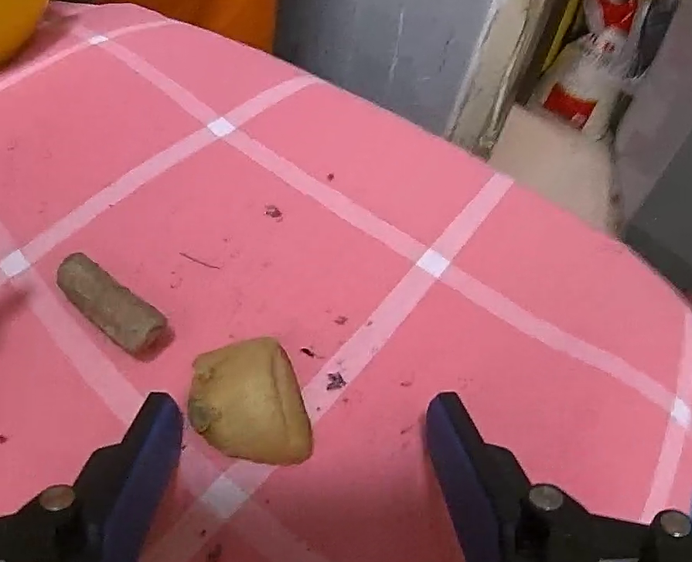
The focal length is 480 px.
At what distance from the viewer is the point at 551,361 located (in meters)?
0.143

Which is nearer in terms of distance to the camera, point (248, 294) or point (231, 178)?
point (248, 294)

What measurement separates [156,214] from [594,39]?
1.406m

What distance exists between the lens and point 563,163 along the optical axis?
1150mm

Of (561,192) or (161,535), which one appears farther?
(561,192)

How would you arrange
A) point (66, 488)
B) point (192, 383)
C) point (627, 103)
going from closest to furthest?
point (66, 488) → point (192, 383) → point (627, 103)

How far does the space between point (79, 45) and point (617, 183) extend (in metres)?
1.199

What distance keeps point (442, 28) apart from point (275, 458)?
0.554 m

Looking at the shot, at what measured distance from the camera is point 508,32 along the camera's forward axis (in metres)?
0.486

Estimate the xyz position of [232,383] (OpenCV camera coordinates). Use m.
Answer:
(-0.028, 0.026, 0.116)

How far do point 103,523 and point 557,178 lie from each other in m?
1.225

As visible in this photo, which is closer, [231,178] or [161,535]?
[161,535]

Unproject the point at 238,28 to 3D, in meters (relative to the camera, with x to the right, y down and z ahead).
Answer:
(-0.101, -0.251, 0.415)

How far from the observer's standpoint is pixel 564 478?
115mm

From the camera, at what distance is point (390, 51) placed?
0.571 meters

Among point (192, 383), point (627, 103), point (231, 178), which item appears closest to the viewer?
point (192, 383)

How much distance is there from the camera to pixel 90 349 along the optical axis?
122 millimetres

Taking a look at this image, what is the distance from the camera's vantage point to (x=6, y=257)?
133 mm

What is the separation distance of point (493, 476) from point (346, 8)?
61.2 centimetres

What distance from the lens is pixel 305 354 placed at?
13.6 centimetres

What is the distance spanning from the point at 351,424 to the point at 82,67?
0.688 ft

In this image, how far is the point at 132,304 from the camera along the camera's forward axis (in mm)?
121

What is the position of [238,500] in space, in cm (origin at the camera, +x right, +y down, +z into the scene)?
(-2.5, 5.4, 10.6)
